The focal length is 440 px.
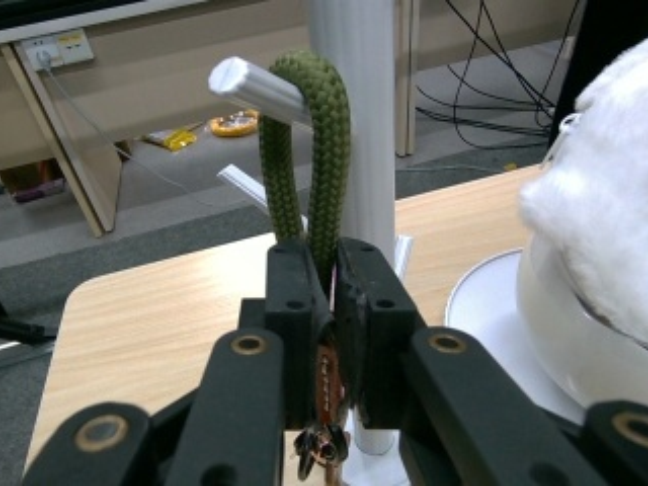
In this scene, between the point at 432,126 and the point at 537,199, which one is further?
the point at 432,126

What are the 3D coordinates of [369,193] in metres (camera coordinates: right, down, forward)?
(0.012, -0.013, 0.118)

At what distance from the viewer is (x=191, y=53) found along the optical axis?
129.2 cm

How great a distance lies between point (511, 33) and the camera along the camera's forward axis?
1.73 meters

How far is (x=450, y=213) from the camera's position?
0.40 metres

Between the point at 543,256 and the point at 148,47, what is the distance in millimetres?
1319

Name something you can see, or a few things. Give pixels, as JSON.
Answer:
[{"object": "green braided cord", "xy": [329, 154]}]

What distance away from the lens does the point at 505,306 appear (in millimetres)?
292

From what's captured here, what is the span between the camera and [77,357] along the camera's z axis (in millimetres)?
297

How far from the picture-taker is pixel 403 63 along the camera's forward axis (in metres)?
1.54

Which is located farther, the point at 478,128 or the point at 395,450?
the point at 478,128

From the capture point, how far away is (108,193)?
5.192ft

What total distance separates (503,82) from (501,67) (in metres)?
0.08

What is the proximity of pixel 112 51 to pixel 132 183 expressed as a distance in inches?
27.85

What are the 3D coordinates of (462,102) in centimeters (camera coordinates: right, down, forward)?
(63.2, -64.7, 208.0)

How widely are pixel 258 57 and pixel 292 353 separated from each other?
4.781ft

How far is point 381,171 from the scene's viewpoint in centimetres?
12.2
